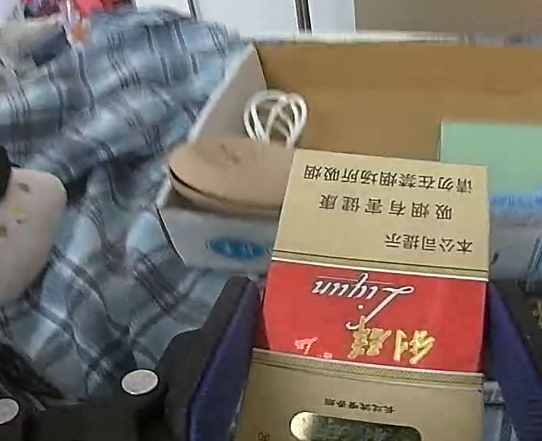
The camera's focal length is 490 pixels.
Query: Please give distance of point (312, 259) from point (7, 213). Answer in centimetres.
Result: 8.7 centimetres
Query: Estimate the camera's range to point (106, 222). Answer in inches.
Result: 11.2 inches
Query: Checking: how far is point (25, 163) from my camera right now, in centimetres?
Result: 33.2 centimetres
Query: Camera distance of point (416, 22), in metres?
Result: 1.018 metres
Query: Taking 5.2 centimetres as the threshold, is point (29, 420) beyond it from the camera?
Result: yes
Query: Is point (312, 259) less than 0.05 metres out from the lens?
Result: no
